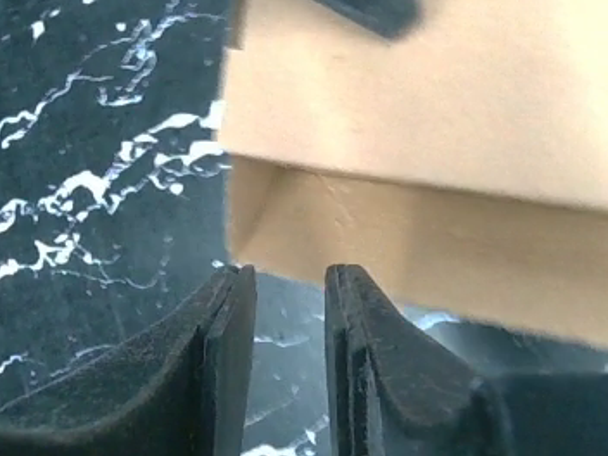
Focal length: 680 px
the spot at pixel column 448, row 329 vs the spot at pixel column 498, row 19 nearer camera:
the spot at pixel column 498, row 19
farther of the spot at pixel column 605, row 408 and the spot at pixel column 475, row 189:
the spot at pixel column 475, row 189
depth order the spot at pixel column 382, row 54 vs the spot at pixel column 137, row 253 - farther:
the spot at pixel column 137, row 253
distance from the spot at pixel column 313, row 223 to the spot at pixel column 137, row 253:
3 in
range to the spot at pixel column 313, row 223:
9 in
